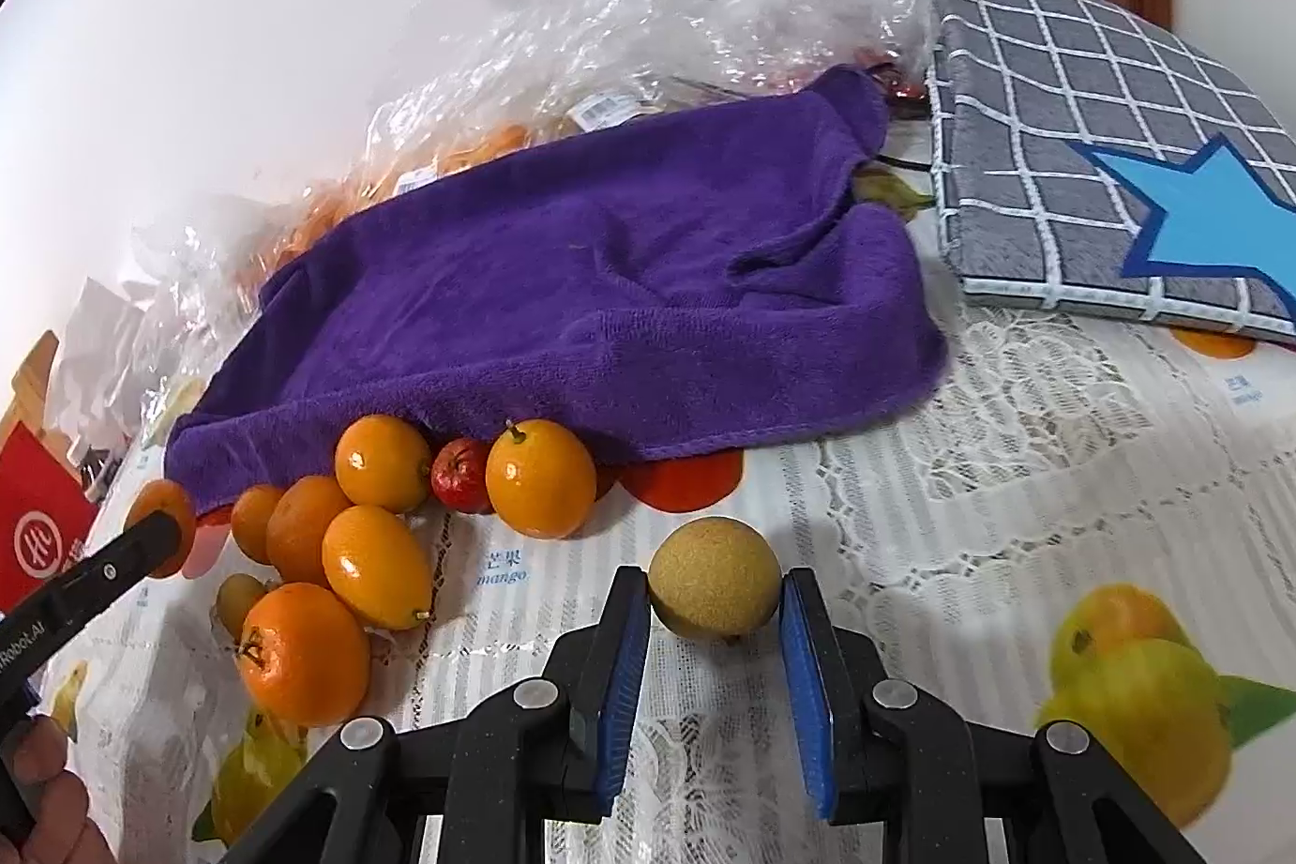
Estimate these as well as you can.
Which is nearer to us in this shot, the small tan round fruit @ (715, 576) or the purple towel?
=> the small tan round fruit
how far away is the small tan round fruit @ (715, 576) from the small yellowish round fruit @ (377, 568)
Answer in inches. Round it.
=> approx. 4 inches
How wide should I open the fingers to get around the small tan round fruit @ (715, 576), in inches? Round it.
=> approx. 1 inch
